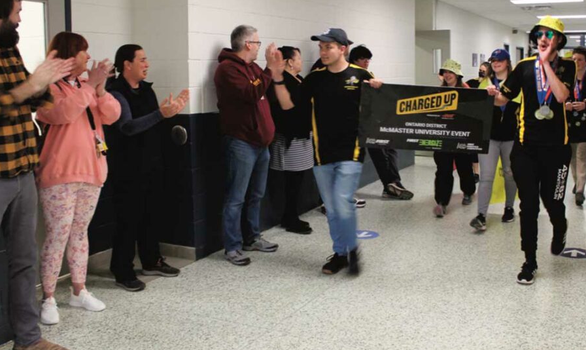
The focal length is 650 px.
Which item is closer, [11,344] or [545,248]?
[11,344]

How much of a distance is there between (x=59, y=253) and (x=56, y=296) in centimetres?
62

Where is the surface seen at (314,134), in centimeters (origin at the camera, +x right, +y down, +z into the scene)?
(15, -28, 442)

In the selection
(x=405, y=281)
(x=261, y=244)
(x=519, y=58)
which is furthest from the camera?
(x=519, y=58)

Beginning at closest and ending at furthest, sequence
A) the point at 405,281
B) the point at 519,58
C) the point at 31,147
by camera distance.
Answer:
the point at 31,147 → the point at 405,281 → the point at 519,58

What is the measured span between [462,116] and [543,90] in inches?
34.3

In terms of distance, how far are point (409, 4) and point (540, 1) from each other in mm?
3641

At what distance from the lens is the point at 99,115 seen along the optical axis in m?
3.83

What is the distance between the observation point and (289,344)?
3.36 m

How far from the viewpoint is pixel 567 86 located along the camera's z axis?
4100 millimetres

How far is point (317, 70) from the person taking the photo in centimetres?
443

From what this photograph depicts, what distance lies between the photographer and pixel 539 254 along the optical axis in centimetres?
492

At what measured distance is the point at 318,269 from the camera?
4.68 meters

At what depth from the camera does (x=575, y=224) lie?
5860 mm

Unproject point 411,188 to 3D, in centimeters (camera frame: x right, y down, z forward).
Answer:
(144, 16, 781)

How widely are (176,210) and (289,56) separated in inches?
65.1

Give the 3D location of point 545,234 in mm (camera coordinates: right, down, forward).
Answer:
(2162, 512, 5490)

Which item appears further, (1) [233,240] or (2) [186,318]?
(1) [233,240]

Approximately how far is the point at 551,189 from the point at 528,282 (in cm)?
63

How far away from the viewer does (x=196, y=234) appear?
193 inches

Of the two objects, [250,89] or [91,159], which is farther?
[250,89]

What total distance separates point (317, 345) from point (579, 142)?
4.51 m

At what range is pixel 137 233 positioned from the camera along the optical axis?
4469mm
